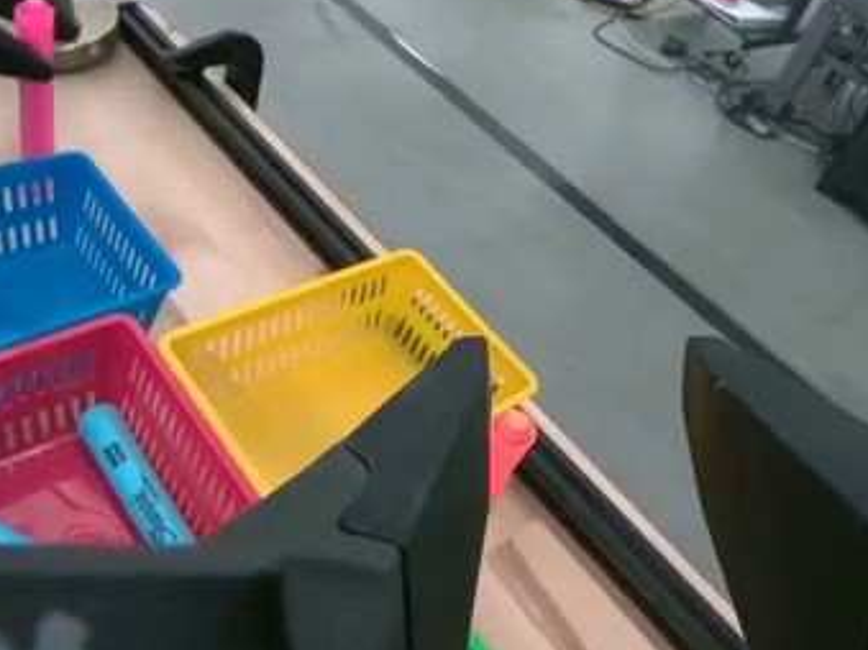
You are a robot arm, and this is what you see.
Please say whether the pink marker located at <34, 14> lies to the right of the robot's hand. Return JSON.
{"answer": false}
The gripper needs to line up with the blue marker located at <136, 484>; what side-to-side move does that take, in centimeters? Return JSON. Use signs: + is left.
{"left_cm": 17.1}
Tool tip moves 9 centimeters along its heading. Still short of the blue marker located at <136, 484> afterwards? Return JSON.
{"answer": true}
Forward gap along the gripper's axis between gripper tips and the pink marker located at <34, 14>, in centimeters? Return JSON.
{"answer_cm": 35.8}
